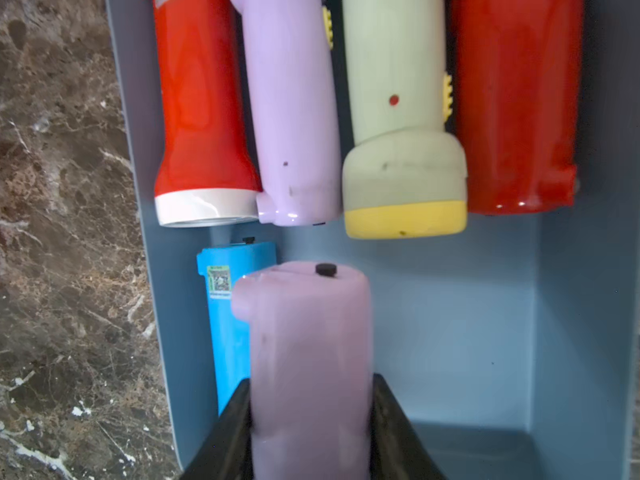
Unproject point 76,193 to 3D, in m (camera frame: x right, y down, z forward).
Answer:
(-0.168, -0.030, 0.179)

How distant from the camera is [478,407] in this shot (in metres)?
0.14

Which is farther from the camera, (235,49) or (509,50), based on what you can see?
(235,49)

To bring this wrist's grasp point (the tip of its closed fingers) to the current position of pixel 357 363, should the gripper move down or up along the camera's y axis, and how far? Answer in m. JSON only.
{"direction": "up", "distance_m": 0.021}

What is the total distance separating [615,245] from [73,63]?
0.29 meters

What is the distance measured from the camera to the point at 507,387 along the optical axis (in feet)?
0.46

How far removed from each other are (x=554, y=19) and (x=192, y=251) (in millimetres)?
170

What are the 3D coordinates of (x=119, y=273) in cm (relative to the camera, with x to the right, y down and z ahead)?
(-14.0, 2.2, 18.2)

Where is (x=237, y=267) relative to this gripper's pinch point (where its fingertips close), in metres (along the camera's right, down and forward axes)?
(-0.036, -0.038, 0.029)

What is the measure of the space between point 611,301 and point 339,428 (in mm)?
101

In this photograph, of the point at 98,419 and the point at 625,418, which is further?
the point at 98,419

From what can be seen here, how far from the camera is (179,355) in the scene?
0.453 feet

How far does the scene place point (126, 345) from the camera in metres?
0.19

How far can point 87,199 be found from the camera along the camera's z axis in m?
0.18

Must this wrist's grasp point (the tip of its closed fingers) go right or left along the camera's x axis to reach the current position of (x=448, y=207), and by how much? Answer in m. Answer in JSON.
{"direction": "right", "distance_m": 0.045}

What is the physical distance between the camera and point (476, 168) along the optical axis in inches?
3.98

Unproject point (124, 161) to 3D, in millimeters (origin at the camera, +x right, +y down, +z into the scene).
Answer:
(-126, -47, 168)

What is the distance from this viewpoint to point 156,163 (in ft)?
0.41

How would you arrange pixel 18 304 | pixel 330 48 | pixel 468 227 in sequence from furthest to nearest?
1. pixel 18 304
2. pixel 468 227
3. pixel 330 48

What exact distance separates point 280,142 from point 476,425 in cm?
16.6

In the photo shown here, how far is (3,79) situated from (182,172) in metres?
0.19

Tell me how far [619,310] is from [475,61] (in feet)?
0.30

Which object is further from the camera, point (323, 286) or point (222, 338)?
point (222, 338)

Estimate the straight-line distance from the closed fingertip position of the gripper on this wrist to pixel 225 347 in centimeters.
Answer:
5.3

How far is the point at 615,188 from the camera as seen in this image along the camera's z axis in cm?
9.0

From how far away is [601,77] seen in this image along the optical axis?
0.09 meters

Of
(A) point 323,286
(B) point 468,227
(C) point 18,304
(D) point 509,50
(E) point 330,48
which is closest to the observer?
(A) point 323,286
